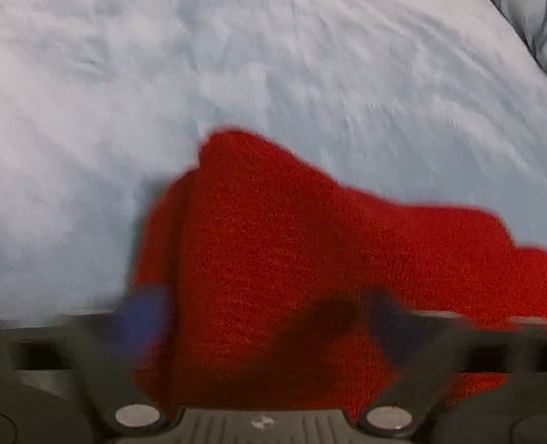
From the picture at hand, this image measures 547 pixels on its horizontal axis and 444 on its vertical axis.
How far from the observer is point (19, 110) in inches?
8.20

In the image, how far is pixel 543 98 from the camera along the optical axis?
1.962 ft

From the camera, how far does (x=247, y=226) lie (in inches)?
6.53

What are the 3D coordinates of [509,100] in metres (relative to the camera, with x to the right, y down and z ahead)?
(0.325, -0.160, 0.504)

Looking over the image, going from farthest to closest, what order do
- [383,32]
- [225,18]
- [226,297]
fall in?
[383,32]
[225,18]
[226,297]

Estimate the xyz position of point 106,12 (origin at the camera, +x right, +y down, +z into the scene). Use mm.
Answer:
(-122, -150, 267)

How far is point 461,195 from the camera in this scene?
352 mm

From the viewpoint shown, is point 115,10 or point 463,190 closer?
point 115,10

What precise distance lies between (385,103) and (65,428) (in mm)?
363

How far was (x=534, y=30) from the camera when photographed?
27.01 inches

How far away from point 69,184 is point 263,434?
18.8 cm

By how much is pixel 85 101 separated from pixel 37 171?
56mm

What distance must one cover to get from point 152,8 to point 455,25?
1.538 feet

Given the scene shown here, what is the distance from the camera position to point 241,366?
142 mm

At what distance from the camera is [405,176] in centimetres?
32.9

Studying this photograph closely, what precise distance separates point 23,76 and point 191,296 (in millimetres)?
180

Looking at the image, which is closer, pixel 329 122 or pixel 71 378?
pixel 71 378

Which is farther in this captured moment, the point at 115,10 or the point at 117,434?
the point at 115,10

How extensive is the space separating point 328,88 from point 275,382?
259 mm

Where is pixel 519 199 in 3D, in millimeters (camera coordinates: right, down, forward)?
(260, -19, 399)

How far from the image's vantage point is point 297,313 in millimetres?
153

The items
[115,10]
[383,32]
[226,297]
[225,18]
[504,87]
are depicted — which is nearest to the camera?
[226,297]

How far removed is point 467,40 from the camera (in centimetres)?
54.1
